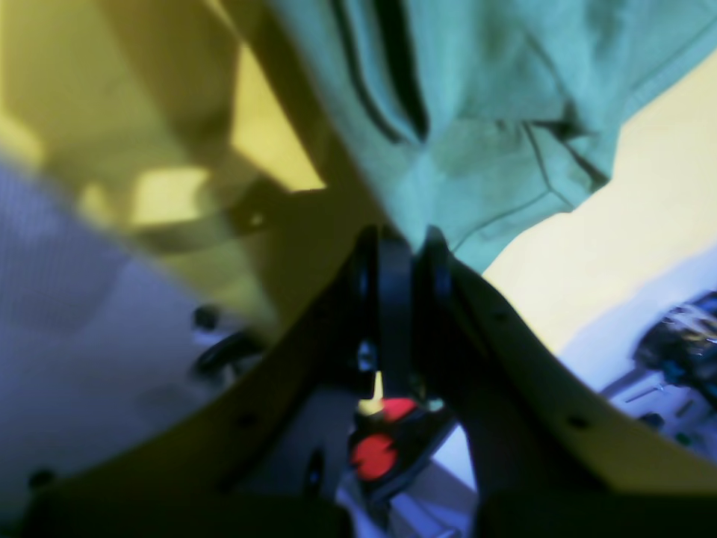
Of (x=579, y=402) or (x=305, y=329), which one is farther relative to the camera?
(x=305, y=329)

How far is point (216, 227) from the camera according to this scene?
5.06 inches

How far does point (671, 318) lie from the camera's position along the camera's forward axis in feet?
1.08

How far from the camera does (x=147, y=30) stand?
91mm

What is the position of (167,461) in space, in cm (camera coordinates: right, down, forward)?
(-2.3, 2.3, 5.2)

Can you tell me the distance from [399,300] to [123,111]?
76 mm

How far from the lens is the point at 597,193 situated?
0.575 ft

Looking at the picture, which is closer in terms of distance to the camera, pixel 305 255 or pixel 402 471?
pixel 305 255

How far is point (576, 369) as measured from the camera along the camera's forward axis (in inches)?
13.61

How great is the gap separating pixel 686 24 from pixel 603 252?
12.0cm

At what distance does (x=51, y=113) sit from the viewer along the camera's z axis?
3.77 inches

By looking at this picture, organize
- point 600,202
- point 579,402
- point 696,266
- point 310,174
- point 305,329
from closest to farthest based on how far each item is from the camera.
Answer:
point 579,402 → point 305,329 → point 310,174 → point 600,202 → point 696,266

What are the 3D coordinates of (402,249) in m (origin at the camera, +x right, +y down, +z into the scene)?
(0.011, -0.005, 0.096)

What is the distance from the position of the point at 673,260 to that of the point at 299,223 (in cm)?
27.0

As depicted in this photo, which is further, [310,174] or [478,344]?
[310,174]

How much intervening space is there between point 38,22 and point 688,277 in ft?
1.28

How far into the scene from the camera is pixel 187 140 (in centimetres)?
10.9

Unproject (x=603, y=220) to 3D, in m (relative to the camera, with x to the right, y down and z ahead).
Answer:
(0.124, -0.024, 0.194)

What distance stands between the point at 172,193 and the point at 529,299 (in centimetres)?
18.5

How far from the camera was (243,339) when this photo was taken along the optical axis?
0.17 metres

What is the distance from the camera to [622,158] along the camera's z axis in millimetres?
165

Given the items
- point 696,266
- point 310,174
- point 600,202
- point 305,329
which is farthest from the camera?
point 696,266
